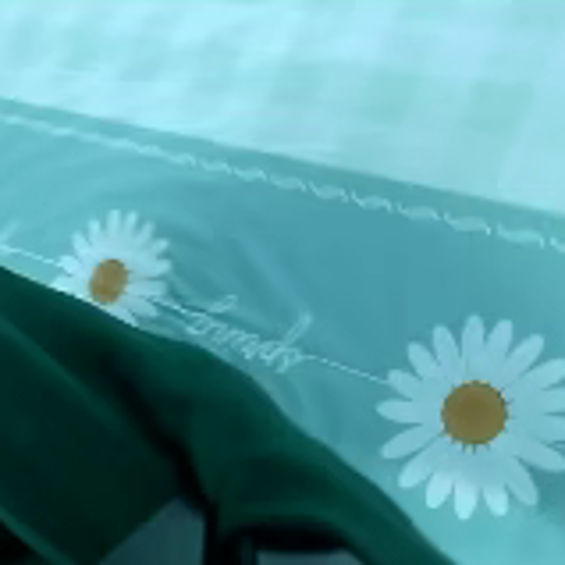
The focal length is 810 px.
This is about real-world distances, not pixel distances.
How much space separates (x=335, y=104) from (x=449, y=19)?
9.2 cm

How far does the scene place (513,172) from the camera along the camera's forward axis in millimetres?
523

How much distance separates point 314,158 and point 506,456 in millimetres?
240

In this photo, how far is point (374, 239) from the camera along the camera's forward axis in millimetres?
535

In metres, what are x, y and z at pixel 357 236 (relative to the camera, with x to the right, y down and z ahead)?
(0.048, -0.030, 0.541)

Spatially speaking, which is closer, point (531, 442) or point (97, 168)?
point (531, 442)

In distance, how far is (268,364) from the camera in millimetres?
547

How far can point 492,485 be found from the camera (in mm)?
465

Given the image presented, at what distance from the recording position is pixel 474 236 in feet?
1.665

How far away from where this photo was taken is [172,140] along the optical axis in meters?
0.631

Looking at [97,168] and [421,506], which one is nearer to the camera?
[421,506]

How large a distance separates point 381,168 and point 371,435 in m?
0.180

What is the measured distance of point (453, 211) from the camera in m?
0.520

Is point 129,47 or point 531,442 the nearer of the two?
point 531,442

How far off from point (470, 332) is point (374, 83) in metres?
0.198

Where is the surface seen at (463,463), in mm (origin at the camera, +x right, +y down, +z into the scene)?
(104, 105, 474)

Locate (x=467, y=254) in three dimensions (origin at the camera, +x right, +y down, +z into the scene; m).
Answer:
(0.111, -0.017, 0.506)

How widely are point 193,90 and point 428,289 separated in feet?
0.852

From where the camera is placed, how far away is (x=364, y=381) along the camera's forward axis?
0.513 meters

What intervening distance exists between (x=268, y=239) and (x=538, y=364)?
19.8cm

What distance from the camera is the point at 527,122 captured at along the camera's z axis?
52.7 cm
